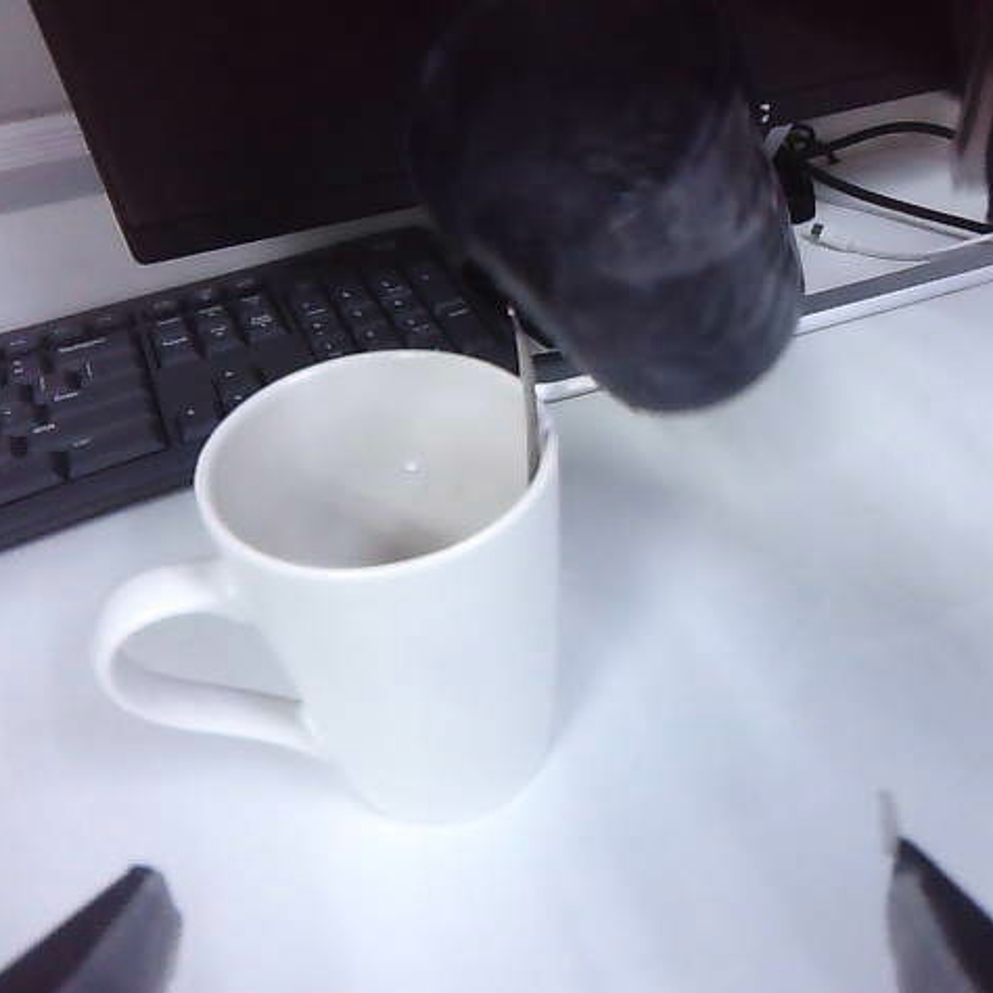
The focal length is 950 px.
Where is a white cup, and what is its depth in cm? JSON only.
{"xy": [383, 534], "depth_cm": 28.9}
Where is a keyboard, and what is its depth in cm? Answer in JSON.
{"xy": [78, 417], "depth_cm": 39.5}
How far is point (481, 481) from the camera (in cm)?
27.4
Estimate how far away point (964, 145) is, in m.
0.181
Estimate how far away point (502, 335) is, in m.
0.435
